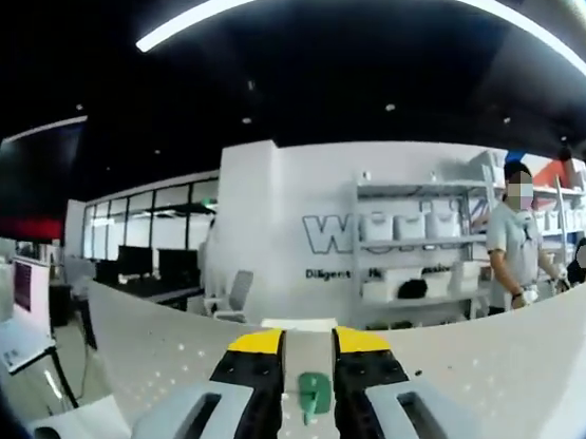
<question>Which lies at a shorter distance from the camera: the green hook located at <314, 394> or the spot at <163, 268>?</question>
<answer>That would be the green hook located at <314, 394>.</answer>
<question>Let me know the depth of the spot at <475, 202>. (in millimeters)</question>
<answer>I'd estimate 2102 millimeters.</answer>
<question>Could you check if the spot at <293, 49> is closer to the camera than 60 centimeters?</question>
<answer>nope</answer>
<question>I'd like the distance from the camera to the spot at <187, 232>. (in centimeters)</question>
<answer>364.5 centimeters, roughly.</answer>
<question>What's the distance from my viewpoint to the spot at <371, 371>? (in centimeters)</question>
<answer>Estimated at 6.2 centimeters.</answer>
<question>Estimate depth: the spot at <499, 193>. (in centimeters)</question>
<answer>Its depth is about 165.5 centimeters.</answer>
